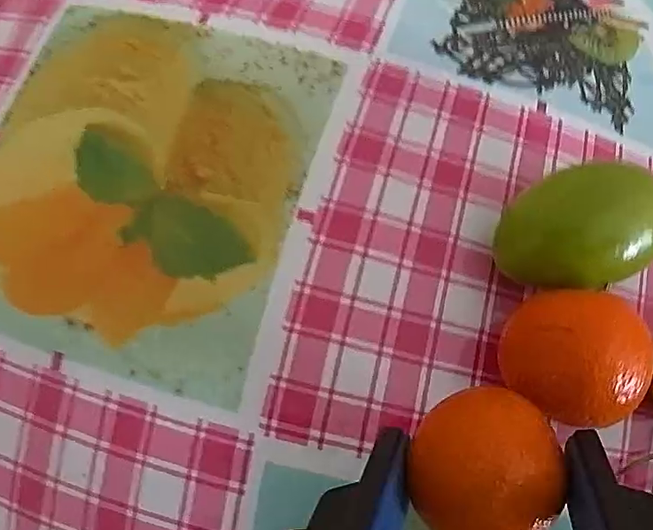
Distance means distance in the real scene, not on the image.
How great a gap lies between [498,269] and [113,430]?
0.121 meters

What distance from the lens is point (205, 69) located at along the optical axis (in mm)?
171

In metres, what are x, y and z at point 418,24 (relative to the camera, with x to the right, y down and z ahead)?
(0.029, -0.088, 0.183)

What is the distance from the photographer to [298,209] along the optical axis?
159 millimetres

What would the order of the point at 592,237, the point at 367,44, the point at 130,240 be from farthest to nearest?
the point at 367,44
the point at 130,240
the point at 592,237

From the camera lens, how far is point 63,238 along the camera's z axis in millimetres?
152

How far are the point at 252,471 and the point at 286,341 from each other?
36 millimetres

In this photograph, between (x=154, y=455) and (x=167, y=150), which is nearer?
(x=154, y=455)

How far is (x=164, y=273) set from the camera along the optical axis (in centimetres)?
15.1

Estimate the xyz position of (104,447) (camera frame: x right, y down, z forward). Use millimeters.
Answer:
(-64, 47, 136)

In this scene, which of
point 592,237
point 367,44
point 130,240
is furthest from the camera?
point 367,44

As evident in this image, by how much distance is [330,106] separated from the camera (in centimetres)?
17.0

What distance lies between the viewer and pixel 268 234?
15.6cm

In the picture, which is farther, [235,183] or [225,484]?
[235,183]

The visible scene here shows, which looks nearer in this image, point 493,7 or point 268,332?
point 268,332

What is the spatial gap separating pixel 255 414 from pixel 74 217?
0.264 feet

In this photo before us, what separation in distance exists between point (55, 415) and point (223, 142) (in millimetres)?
94

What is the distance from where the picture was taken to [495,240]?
0.149 meters

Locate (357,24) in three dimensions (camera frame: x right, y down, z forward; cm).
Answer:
(0.7, -8.5, 18.0)

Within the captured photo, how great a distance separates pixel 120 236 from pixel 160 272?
0.68 inches

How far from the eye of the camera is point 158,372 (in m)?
0.143

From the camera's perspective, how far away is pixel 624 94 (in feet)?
0.598

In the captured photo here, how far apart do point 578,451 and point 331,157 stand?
0.360 ft
